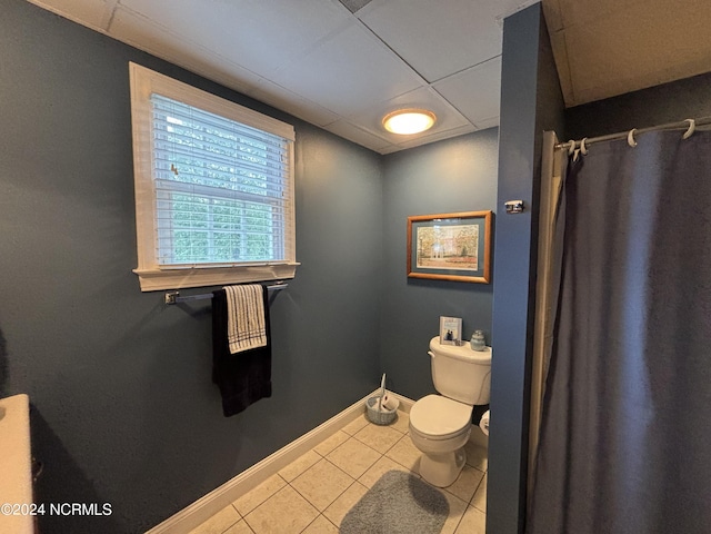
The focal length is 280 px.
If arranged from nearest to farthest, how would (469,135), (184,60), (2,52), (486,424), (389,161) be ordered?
(2,52)
(184,60)
(486,424)
(469,135)
(389,161)

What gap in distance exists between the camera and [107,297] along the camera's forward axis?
3.96 feet

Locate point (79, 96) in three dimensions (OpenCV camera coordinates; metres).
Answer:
(-1.09, -0.67, 1.12)

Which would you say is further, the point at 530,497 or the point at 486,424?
the point at 486,424

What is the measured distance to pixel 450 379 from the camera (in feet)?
6.51

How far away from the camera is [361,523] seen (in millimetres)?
1494

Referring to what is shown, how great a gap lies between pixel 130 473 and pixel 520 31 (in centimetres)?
245

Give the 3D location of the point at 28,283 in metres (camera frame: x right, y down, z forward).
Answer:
(-1.20, 0.06, 1.04)

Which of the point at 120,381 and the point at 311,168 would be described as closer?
the point at 120,381

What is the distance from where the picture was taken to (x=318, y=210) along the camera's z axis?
2.04 metres

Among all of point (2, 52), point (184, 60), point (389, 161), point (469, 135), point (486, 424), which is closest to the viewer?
point (2, 52)

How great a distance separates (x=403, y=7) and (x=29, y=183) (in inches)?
59.2

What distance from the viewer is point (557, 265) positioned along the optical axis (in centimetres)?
113

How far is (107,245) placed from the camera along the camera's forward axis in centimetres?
120

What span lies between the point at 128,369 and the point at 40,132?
991 mm

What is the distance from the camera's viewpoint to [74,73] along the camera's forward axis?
1.11m

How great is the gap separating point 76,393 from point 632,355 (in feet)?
6.97

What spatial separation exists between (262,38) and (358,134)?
103 centimetres

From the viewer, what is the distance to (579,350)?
1.10 metres

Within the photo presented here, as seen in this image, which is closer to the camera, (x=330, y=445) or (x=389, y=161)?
(x=330, y=445)

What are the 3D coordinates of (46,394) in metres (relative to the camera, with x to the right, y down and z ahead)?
(-1.19, 0.49, 1.09)

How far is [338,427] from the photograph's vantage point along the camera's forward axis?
226cm

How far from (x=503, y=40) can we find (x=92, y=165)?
1.70m
